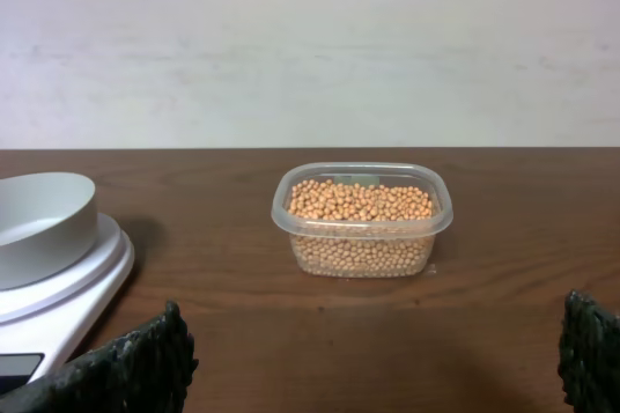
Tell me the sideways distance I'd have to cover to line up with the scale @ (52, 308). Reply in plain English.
Probably 235 millimetres to the left.
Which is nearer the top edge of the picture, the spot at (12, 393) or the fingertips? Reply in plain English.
The fingertips are closer to the top edge than the spot at (12, 393).
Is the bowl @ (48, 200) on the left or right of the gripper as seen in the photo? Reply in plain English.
Left, judging by the image.
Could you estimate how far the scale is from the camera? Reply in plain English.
That's 276 millimetres.
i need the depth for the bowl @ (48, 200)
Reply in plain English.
324 millimetres or so.
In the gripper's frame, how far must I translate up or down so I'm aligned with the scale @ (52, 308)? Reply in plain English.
It's 112 millimetres down in the gripper's frame.
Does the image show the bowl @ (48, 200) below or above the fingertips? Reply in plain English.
In the image, the bowl @ (48, 200) is above the fingertips.
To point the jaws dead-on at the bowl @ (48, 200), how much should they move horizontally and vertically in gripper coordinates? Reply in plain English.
The gripper should go 280 millimetres to the left and 59 millimetres down.
